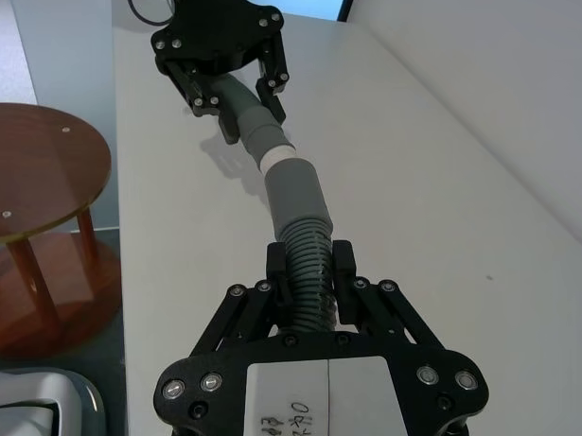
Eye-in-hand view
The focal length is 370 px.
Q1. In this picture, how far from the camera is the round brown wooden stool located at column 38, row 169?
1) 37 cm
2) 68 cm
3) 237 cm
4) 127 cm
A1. 2

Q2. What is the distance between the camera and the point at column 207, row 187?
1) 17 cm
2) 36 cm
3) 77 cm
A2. 2

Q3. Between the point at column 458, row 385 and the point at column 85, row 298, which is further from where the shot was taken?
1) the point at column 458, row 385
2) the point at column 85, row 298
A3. 2

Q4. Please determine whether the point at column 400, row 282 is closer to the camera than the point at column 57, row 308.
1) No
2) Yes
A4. 2

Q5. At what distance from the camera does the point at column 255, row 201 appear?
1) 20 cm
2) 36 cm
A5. 2

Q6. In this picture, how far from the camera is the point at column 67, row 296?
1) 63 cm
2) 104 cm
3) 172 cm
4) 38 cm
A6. 2

